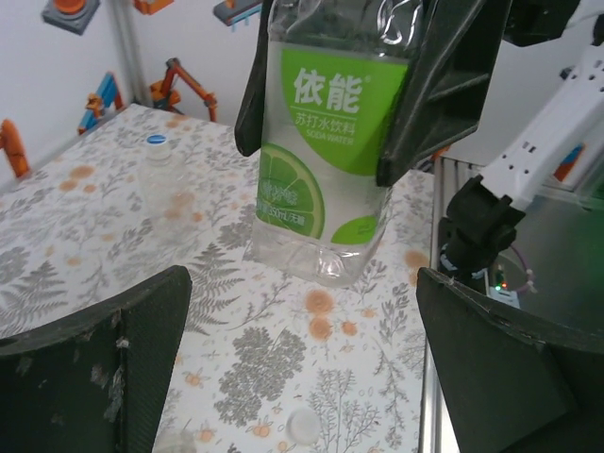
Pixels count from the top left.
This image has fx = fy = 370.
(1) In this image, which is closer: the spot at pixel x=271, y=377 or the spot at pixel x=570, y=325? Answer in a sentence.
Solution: The spot at pixel x=271, y=377 sits closer.
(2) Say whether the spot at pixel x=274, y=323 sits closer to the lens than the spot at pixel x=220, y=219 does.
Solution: Yep.
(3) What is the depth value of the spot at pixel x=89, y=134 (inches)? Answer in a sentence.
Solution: The spot at pixel x=89, y=134 sits about 30 inches away.
